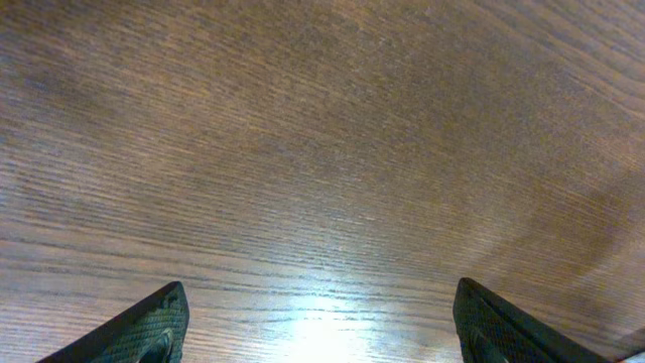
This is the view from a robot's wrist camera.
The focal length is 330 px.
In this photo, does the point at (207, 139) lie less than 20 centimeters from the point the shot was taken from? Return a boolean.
true
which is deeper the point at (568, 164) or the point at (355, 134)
point at (568, 164)
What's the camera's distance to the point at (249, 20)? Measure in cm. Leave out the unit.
12.5
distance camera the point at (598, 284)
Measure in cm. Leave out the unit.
22.0
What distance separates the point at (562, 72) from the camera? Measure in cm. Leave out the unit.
16.8
